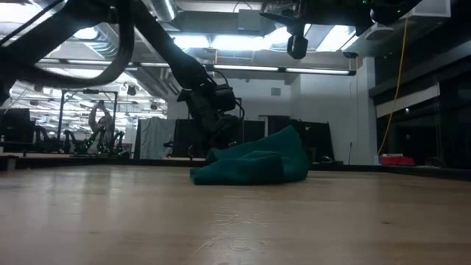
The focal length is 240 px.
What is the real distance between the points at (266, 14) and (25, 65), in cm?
44.0
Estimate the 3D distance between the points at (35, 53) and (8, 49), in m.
0.035
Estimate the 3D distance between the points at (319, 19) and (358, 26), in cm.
9.0
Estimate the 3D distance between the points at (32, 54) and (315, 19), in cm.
51.5
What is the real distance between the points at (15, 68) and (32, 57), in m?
0.032
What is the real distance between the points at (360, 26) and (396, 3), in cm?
6.5
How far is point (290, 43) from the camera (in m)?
0.527
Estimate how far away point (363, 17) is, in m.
0.463
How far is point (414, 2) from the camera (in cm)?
44.6
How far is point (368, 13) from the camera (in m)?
0.459
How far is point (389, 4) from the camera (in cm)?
43.3
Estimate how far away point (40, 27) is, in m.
0.430
